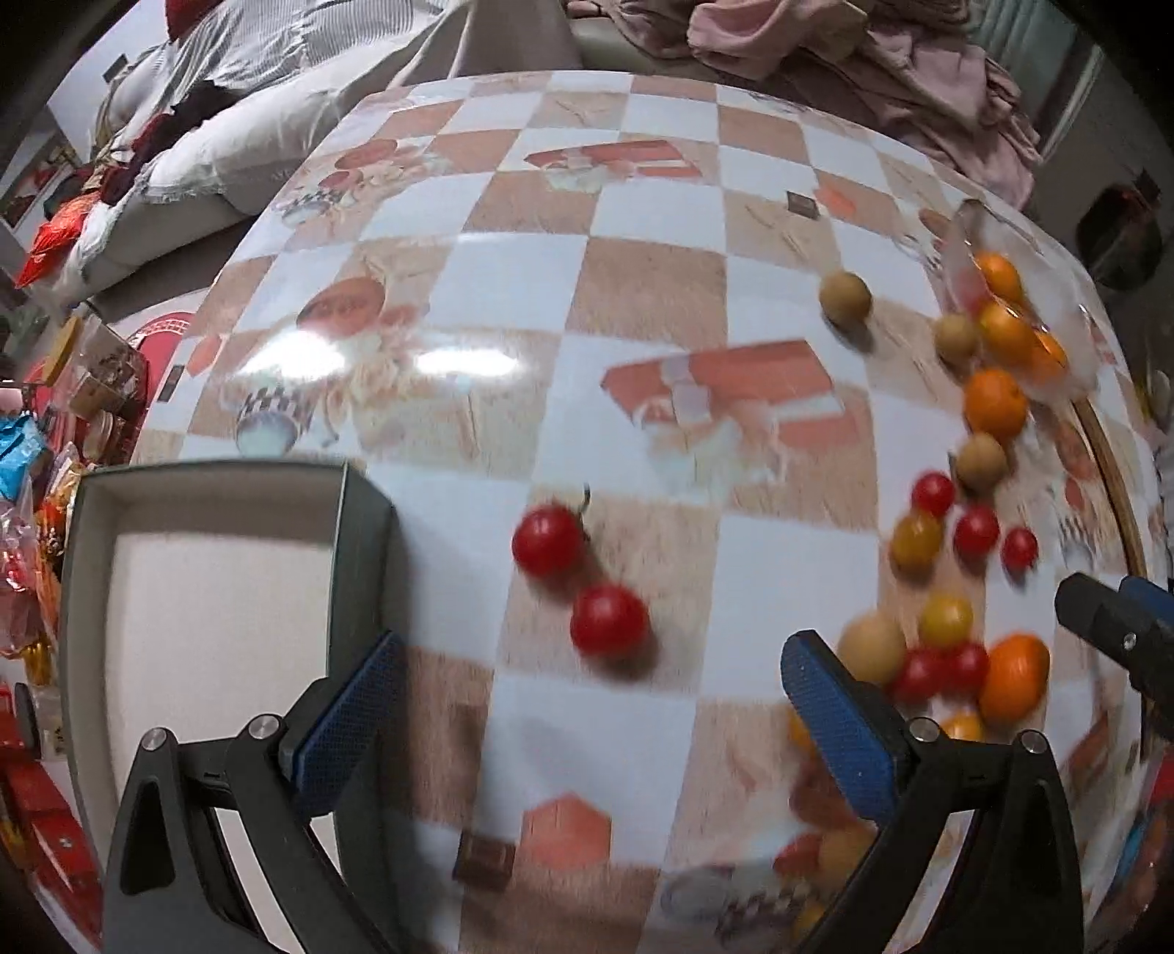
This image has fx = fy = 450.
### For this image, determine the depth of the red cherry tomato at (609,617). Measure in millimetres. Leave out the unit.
126

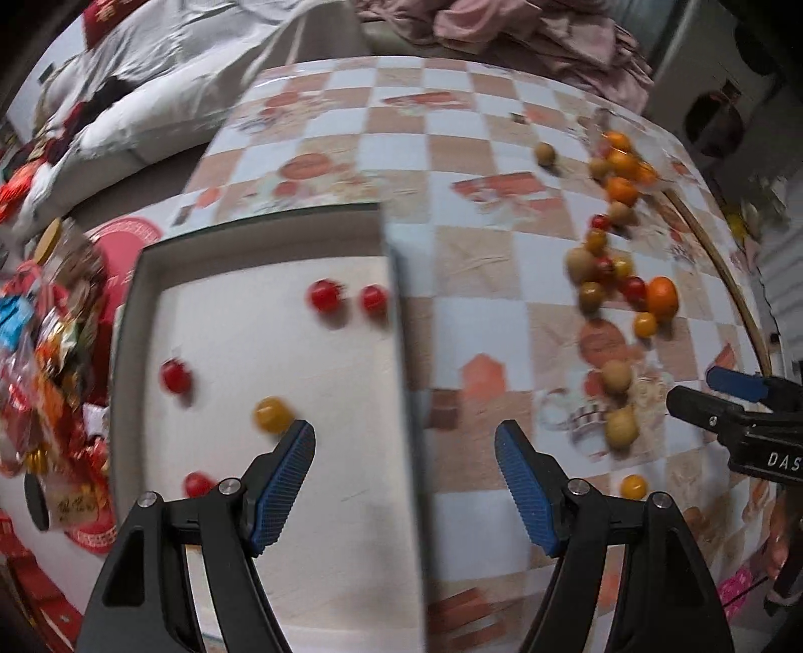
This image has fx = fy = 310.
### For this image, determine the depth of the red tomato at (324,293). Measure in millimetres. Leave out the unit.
186

